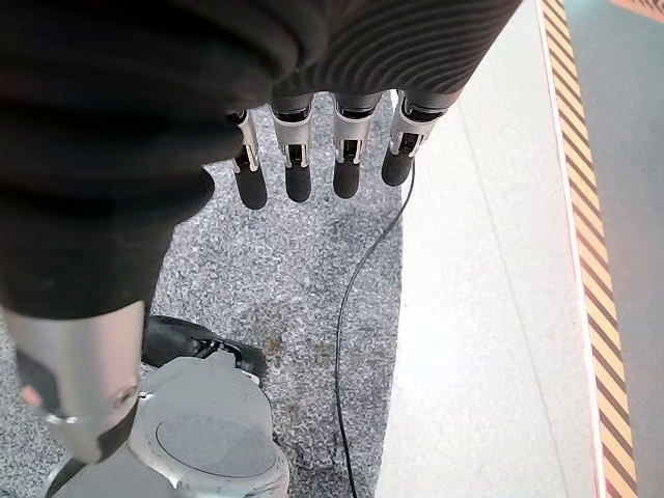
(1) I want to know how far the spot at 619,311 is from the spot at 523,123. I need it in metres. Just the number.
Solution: 0.476
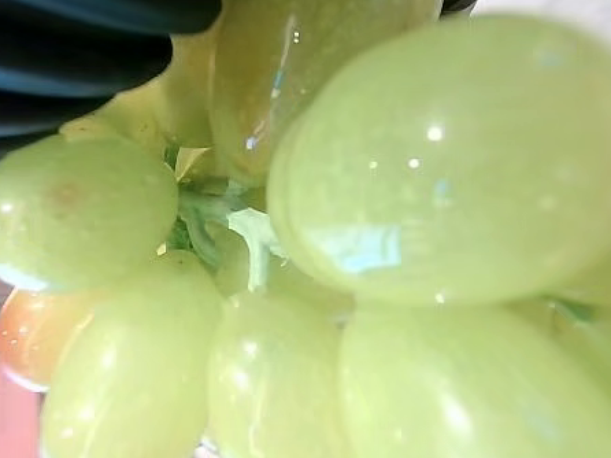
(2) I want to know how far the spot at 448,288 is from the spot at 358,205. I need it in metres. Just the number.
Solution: 0.016
